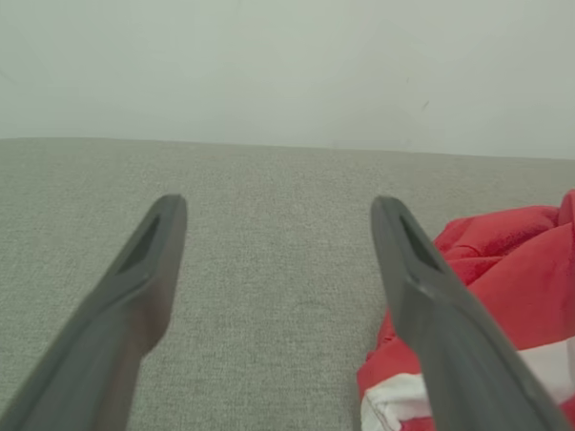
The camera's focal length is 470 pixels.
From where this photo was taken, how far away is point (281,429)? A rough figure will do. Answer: 0.22 m
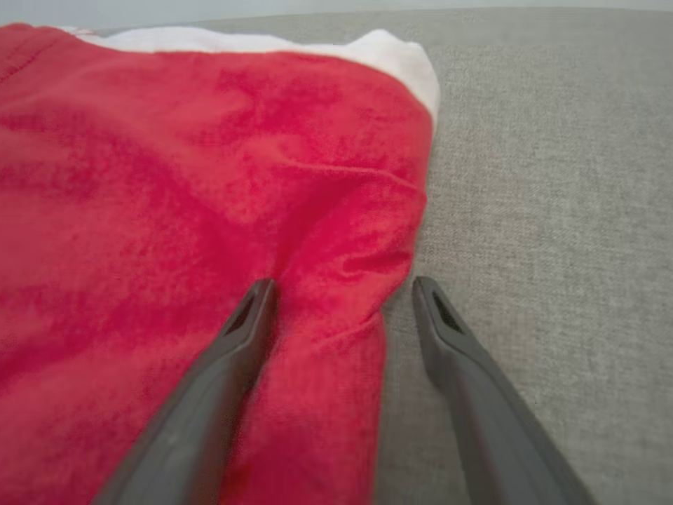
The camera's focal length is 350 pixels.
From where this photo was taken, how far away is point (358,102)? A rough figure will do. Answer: 0.10 m
